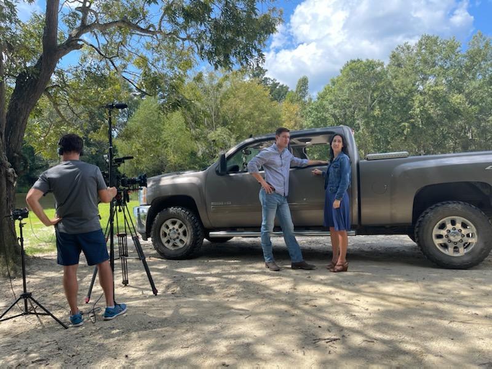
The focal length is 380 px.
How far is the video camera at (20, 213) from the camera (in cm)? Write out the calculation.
Edges: (11, 214), (28, 214)
True size ~ 15.7 cm
Size in pixels = 28 - 11 = 17 px
Depth = focal length * true size / size in pixels = 380 * 15.7 / 17 = 350.9 cm
